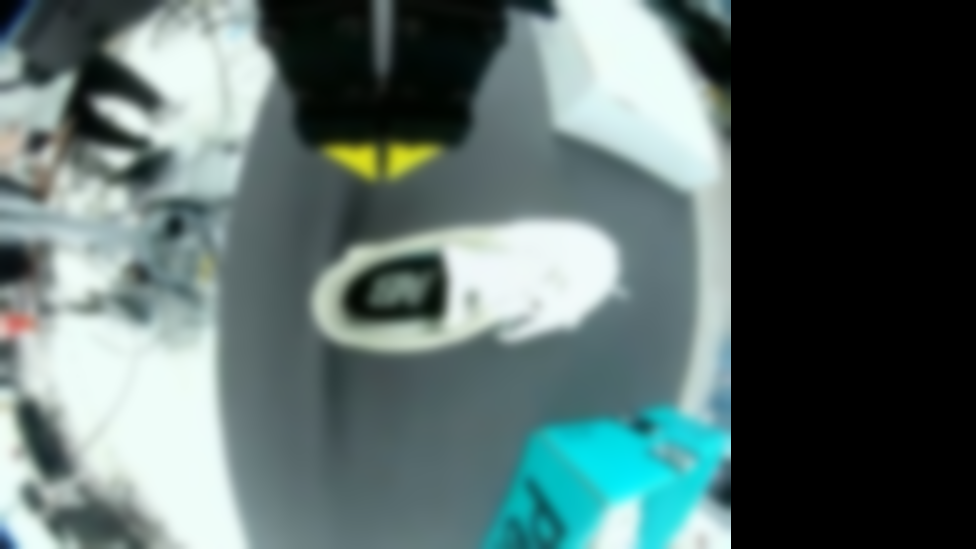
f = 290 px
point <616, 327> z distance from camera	23.8 cm
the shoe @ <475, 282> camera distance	16.9 cm
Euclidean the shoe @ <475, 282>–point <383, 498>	28.5 cm
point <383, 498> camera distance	26.6 cm
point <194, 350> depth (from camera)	108.2 cm
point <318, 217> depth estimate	29.1 cm
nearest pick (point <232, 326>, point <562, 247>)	point <562, 247>
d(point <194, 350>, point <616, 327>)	138.7 cm
